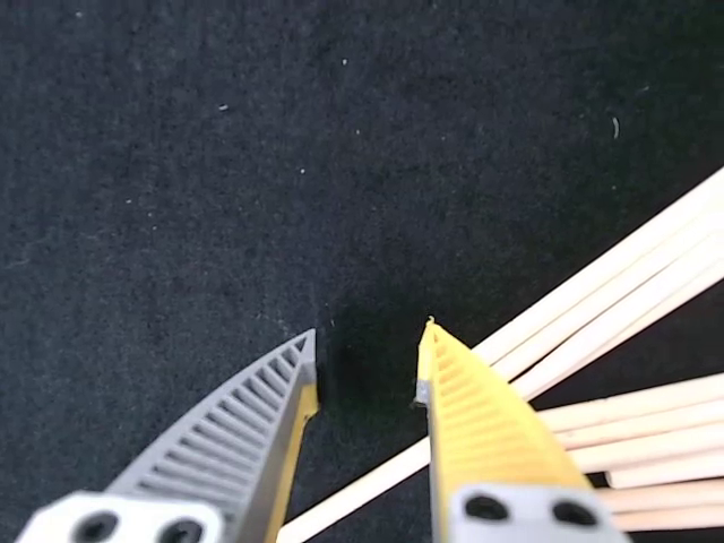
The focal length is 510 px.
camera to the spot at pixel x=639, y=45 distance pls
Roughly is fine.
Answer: 5 inches.
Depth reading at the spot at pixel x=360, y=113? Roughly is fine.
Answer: 5 inches.
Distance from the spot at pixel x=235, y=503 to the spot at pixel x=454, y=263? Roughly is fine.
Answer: 3 inches.
